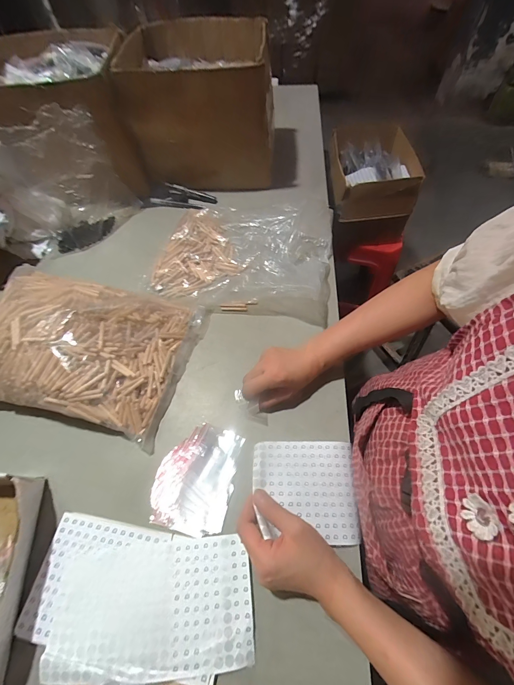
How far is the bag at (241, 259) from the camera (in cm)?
58.6
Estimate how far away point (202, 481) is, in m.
0.409
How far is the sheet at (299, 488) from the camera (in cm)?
38.7
